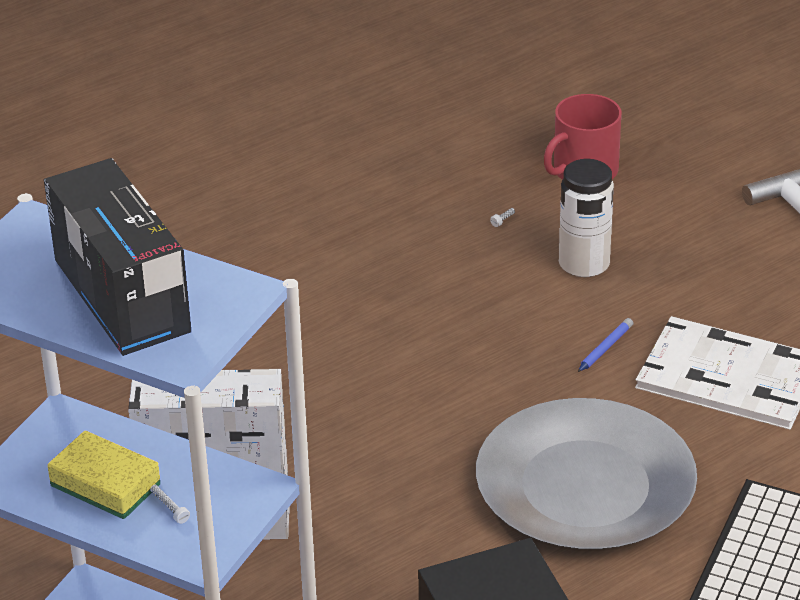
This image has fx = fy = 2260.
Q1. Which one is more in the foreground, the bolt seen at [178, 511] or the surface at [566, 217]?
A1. bolt seen at [178, 511]

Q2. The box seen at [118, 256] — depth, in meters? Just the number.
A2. 1.90

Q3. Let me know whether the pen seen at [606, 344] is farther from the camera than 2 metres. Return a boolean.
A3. true

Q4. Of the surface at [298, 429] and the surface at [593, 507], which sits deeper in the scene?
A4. surface at [593, 507]

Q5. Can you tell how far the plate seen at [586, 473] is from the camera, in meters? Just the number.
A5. 2.53

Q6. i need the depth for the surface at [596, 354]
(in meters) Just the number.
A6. 2.68

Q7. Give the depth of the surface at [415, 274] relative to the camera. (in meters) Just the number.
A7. 2.82

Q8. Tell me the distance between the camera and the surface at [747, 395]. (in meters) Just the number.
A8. 2.61

